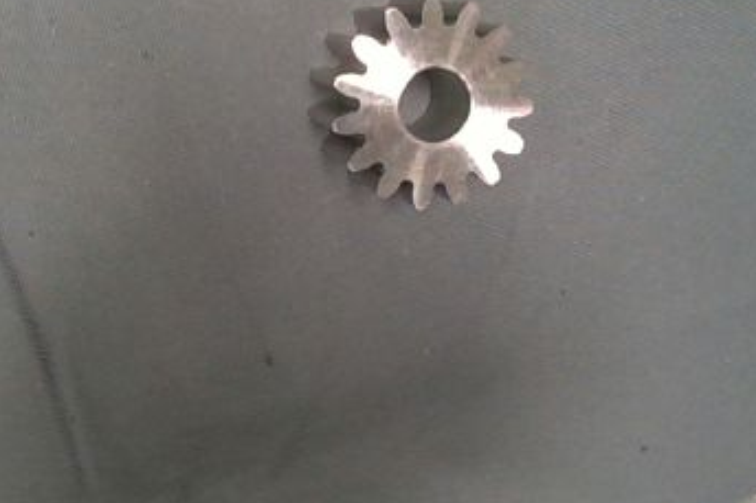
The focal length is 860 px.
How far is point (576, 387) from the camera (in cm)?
21.0
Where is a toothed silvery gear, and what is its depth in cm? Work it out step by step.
Location: (469, 69)
Opposite edges: (398, 9), (458, 200)
Apparent size = sqrt((458 - 398)^2 + (200 - 9)^2) = 200 px
Physical size: about 3.9 cm
Depth = focal length * physical size / apparent size = 860 * 3.9 / 200 = 16.8 cm
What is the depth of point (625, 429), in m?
0.216
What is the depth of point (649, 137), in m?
0.200
